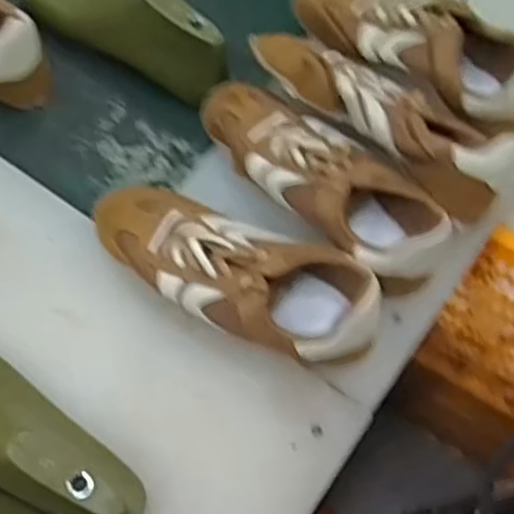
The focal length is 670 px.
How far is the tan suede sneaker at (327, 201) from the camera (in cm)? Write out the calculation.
Edges: (210, 92), (435, 267)
Physical span across the view ≈ 23.7 cm
Apparent span = √((435 − 210)² + (267 − 92)²) = 285 px
Distance = focal length × physical span / apparent span = 670 × 23.7 / 285 = 55.7 cm
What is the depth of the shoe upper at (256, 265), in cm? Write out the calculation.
Edges: (95, 225), (377, 327)
Physical span across the view ≈ 23.6 cm
Apparent span = √((377 − 95)² + (327 − 225)²) = 300 px
Distance = focal length × physical span / apparent span = 670 × 23.6 / 300 = 52.7 cm
